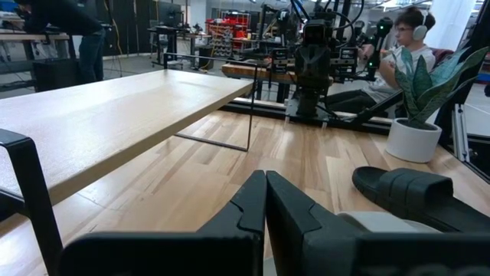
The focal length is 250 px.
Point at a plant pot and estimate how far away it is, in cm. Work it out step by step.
Position in the image: (412, 142)
Edge pixels: (408, 160), (416, 128)
Size in the image = √((416 − 408)² + (160 − 128)²) = 33 px
Actual size ≈ 7.5 cm
Depth = focal length × actual size ÷ size in the image = 250 × 7.5 ÷ 33 = 56.8 cm
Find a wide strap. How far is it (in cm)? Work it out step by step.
Position in the image: (412, 187)
Edge pixels: (380, 182), (451, 196)
Size in the image = √((451 − 380)² + (196 − 182)²) = 72 px
Actual size ≈ 10.5 cm
Depth = focal length × actual size ÷ size in the image = 250 × 10.5 ÷ 72 = 36.5 cm
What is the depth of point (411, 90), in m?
0.534
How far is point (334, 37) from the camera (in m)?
0.572
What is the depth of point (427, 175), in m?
0.381
